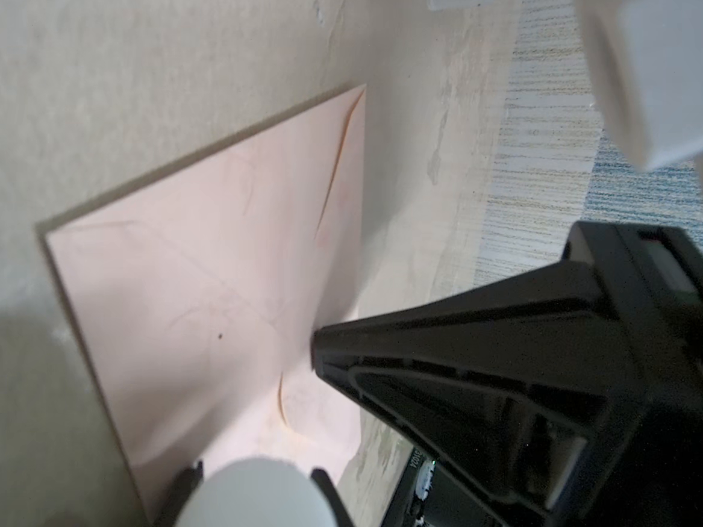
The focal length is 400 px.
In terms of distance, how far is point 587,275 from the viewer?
0.131 m

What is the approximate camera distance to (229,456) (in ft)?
0.340

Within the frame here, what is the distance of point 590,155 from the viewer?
57.3 centimetres

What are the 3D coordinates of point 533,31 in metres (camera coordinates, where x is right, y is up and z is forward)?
(0.208, 0.262, 0.554)

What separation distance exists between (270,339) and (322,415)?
62 millimetres

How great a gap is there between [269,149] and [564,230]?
23.07 inches

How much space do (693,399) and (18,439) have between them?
12.6cm

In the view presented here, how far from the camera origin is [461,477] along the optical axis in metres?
0.140

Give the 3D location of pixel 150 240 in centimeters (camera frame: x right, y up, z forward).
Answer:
(-3.6, 0.4, 6.6)

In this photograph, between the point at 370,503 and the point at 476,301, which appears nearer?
the point at 476,301

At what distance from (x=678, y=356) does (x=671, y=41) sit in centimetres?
6.3

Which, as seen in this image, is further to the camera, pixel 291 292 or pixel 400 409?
pixel 400 409

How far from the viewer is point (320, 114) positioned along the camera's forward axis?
116 millimetres

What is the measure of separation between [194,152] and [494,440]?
4.74 inches

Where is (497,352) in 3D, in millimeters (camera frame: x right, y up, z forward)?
(35, -21, 115)

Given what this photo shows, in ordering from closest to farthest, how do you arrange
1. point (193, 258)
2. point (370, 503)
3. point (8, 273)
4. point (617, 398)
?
point (8, 273) → point (193, 258) → point (617, 398) → point (370, 503)

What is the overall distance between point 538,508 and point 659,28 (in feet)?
0.350

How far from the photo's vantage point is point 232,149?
83 mm

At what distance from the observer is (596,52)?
0.324 feet

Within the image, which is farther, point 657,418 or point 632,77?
point 657,418

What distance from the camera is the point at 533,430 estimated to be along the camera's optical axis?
0.125m

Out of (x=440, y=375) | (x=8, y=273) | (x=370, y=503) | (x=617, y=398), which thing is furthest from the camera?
(x=370, y=503)

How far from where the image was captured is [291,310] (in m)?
0.121
